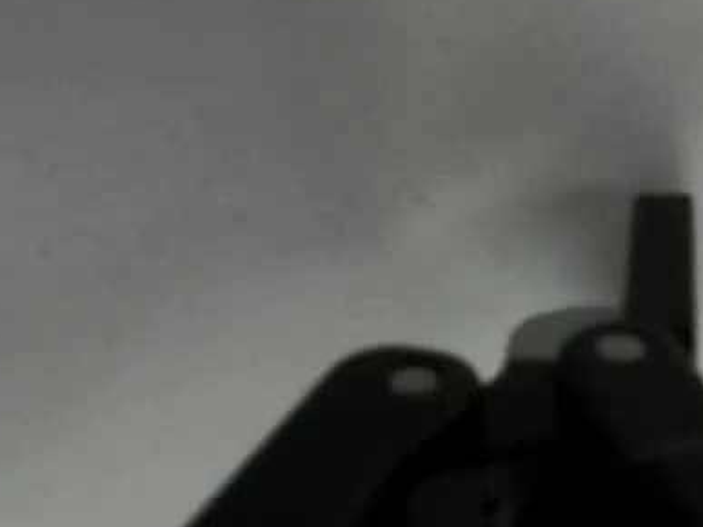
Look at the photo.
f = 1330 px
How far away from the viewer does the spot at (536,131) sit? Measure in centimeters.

16.3

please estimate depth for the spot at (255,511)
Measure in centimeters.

10.6

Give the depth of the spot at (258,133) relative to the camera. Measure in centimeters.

16.8

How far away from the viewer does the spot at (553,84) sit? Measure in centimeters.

16.1

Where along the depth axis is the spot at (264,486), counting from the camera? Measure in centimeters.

10.9

